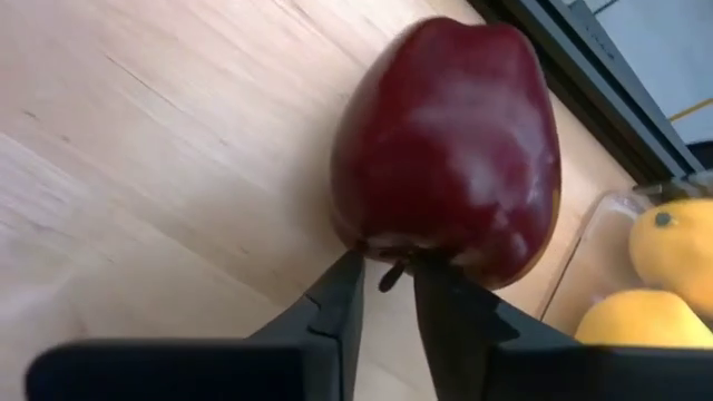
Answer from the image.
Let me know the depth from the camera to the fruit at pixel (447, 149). 8.9 cm
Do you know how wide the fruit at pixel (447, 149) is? 6.2 cm
